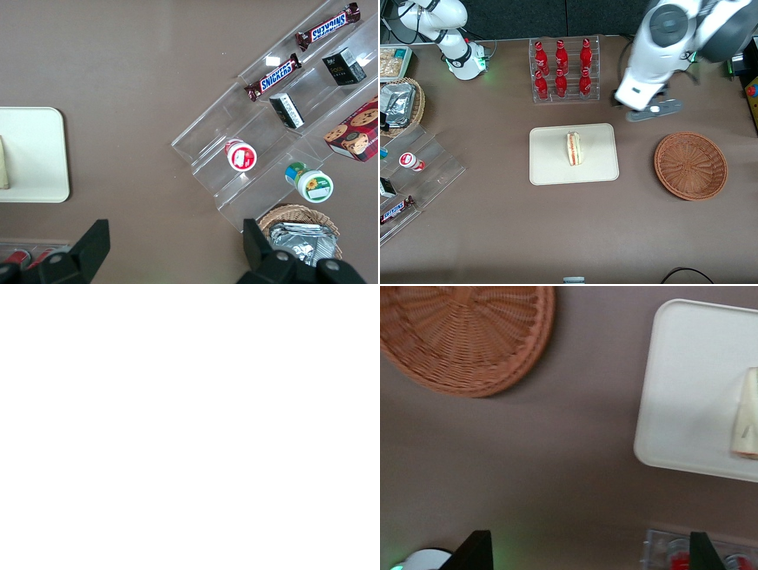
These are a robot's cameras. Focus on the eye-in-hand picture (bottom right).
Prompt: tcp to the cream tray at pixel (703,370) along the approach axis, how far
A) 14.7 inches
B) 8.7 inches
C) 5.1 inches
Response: A

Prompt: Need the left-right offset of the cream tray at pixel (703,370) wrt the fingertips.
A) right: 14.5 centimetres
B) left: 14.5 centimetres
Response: A

